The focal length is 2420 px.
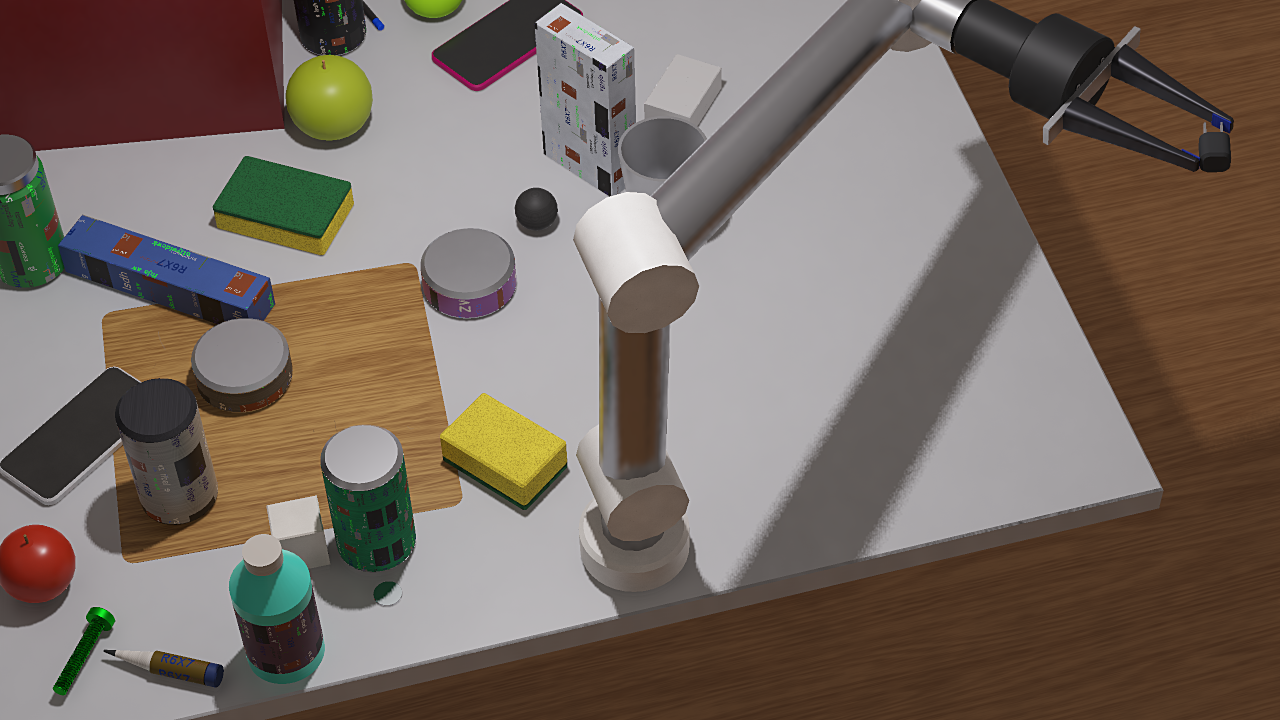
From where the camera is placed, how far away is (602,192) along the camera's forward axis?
2.265 m

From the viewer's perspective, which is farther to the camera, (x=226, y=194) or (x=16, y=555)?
(x=226, y=194)

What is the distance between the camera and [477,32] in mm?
2395

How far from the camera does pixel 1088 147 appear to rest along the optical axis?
10.998ft

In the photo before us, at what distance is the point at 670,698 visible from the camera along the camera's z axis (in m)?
2.802

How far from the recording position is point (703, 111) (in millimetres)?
2320

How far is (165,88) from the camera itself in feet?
7.444

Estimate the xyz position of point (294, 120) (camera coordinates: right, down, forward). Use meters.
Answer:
(-0.327, -0.226, 2.285)

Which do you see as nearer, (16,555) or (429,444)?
(16,555)

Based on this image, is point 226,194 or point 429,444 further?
point 226,194

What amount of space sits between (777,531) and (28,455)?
25.34 inches

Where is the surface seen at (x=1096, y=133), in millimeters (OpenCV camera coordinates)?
(358, -178, 1896)

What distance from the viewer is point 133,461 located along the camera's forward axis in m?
1.970

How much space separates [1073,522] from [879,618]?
33.43 inches

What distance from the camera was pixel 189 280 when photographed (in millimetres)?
2154

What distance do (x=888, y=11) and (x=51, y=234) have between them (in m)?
0.779

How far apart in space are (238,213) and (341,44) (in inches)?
9.76

